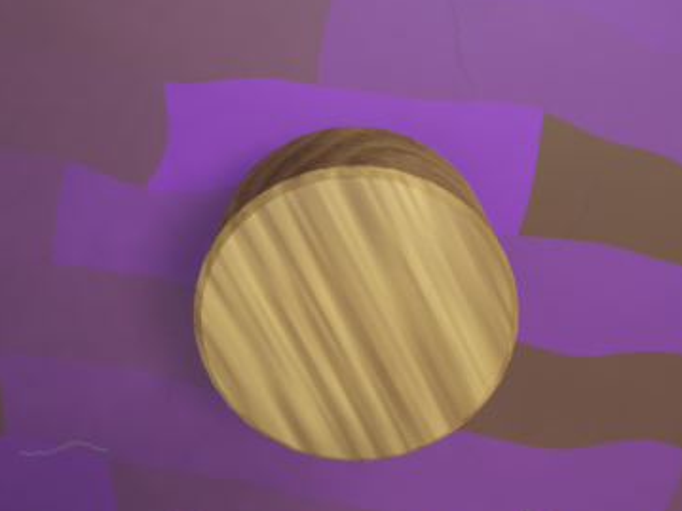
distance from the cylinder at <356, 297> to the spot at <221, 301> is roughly 2 centimeters
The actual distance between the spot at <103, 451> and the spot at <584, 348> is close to 10 centimeters.
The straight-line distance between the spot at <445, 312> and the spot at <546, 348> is 5 centimeters.
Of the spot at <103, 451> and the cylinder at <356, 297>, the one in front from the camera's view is the cylinder at <356, 297>.
